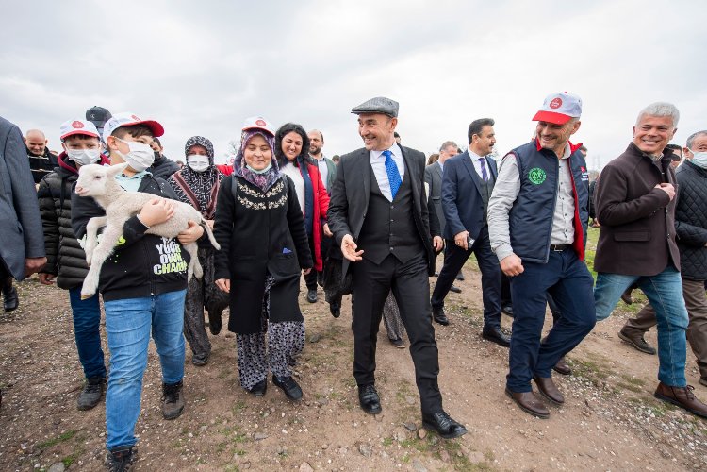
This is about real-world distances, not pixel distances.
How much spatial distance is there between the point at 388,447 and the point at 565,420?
1.61 m

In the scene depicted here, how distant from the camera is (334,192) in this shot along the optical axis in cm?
299

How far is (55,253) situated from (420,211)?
125 inches

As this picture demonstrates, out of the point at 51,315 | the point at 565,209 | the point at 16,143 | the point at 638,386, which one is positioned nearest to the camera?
the point at 16,143

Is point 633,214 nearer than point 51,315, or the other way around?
point 633,214

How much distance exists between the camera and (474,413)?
115 inches

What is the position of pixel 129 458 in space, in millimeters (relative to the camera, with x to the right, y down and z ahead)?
(-1469, 1456, 2223)

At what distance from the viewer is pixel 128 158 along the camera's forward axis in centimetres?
231

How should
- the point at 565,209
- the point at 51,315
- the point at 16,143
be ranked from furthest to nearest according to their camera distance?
the point at 51,315 > the point at 565,209 > the point at 16,143

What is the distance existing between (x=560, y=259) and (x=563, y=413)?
139cm

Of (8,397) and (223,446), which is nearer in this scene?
(223,446)

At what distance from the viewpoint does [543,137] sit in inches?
112

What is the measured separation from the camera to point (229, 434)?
265 cm

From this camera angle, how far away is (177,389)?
9.49ft

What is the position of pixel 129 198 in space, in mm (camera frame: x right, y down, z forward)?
(-1442, -240, 2182)

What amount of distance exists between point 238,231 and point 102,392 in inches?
77.7

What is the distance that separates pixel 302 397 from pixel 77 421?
182 centimetres

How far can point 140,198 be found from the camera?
2.22 m

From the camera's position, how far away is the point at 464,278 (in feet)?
23.9

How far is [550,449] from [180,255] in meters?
3.15

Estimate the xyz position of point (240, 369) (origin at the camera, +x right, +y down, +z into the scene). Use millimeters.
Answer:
(-1047, 1239, 3148)

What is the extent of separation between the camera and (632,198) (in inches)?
121

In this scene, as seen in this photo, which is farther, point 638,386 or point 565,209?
point 638,386
